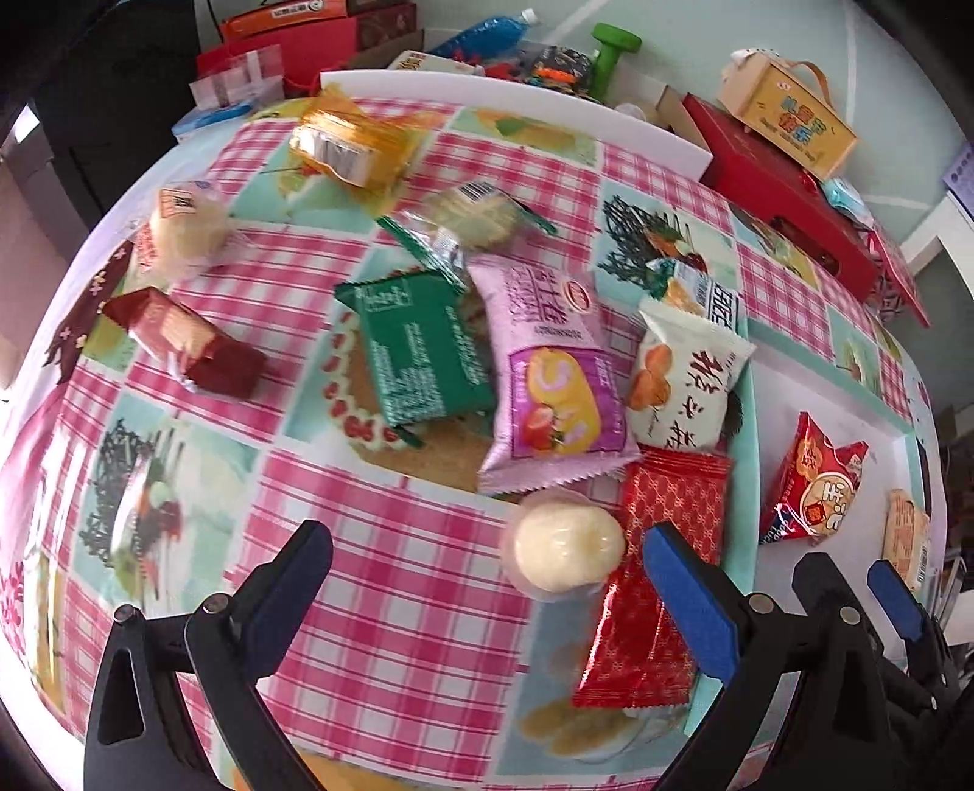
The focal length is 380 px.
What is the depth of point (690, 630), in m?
0.072
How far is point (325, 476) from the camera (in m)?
0.144
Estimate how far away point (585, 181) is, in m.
0.224
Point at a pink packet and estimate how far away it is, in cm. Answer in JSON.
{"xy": [559, 421], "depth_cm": 13.1}
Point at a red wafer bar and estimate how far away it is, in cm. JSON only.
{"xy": [198, 353], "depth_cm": 10.8}
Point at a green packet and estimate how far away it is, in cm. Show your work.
Location: (424, 364)
Endpoints: (369, 364), (464, 328)
Size in the image = sqrt((464 - 369)^2 + (364 - 328)^2) = 102 px
Actual size ≈ 4.0 cm
Depth = focal length * actual size / size in the image = 380 * 4.0 / 102 = 14.9 cm
